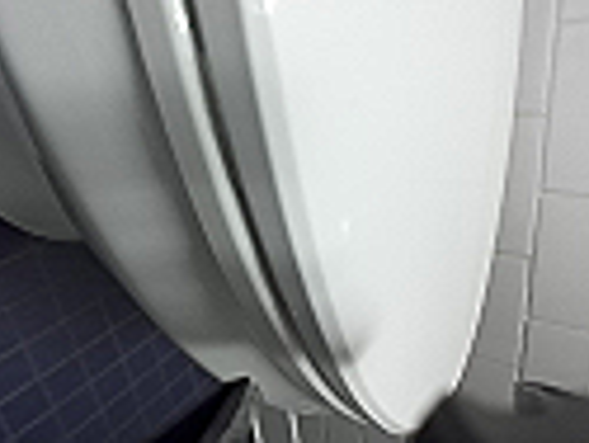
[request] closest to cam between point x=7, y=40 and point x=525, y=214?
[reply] point x=7, y=40
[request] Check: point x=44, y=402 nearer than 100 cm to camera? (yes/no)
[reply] yes
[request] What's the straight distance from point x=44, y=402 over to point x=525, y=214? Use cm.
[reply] approximately 62.3 cm
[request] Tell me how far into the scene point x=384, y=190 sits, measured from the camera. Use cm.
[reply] approximately 17.6 cm
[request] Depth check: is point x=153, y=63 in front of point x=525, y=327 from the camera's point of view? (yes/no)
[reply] yes
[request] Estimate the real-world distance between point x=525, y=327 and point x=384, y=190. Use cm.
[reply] approximately 43.2 cm
